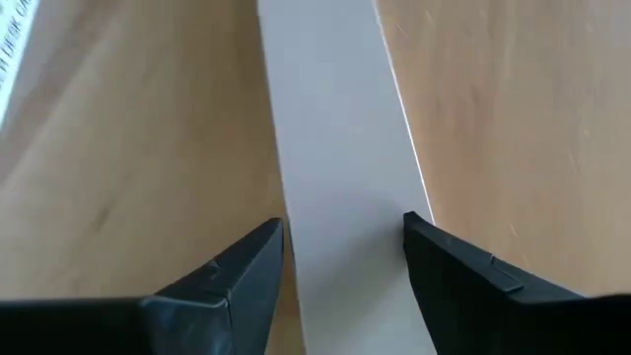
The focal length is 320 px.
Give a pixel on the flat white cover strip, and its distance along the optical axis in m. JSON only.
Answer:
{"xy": [339, 177], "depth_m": 0.102}

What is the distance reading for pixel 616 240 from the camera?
0.339 feet

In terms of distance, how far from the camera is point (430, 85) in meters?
0.11

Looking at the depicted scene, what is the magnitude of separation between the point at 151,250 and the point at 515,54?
5.64 inches

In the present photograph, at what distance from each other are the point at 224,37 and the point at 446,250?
0.331ft

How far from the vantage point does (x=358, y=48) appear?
11.4cm

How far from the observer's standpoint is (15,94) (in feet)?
0.34

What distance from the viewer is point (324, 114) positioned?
0.11 meters

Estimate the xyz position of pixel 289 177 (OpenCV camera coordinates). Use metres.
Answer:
(-0.008, 0.000, 0.100)

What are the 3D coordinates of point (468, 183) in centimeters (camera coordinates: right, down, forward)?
(5.1, 0.2, 10.6)

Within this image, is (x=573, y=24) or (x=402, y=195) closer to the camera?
(x=402, y=195)

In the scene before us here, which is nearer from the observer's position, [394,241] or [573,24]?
[394,241]

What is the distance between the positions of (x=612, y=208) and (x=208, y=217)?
133 mm

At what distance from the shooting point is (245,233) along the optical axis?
0.10 metres

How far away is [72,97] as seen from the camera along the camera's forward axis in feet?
0.34

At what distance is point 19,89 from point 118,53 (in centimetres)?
3.3

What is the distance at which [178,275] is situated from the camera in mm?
91

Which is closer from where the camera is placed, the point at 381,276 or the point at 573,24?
the point at 381,276
